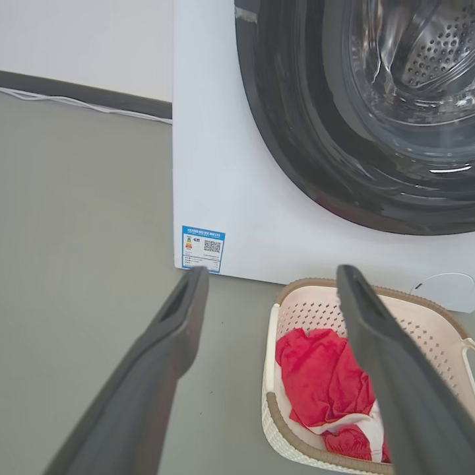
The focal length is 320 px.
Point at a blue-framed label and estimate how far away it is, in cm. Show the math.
Pixel: (203, 243)
Opposite edges: (182, 246), (222, 253)
Size in the image = sqrt((222 - 182)^2 + (253 - 246)^2) = 41 px
Actual size ≈ 6.6 cm
Depth = focal length * actual size / size in the image = 320 * 6.6 / 41 = 51.5 cm
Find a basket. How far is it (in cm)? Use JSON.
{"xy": [306, 309], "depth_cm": 48.4}
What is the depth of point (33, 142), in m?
0.735
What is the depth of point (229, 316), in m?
0.531
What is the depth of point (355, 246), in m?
0.495
